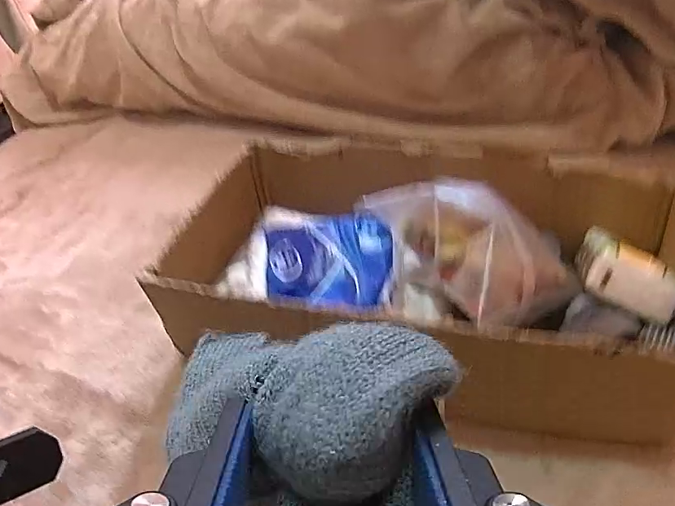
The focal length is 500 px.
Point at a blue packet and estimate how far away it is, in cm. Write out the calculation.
Pixel: (319, 258)
Endpoints: (266, 257), (393, 261)
Apparent span = sqrt((393 - 266)^2 + (261 - 257)^2) = 127 px
Actual span ≈ 6.0 cm
Depth = focal length * actual span / apparent span = 500 * 6.0 / 127 = 23.6 cm
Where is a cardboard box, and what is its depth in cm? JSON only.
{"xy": [528, 380], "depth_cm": 17.5}
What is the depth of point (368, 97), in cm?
42.0
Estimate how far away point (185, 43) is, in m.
0.500
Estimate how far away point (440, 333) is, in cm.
17.3
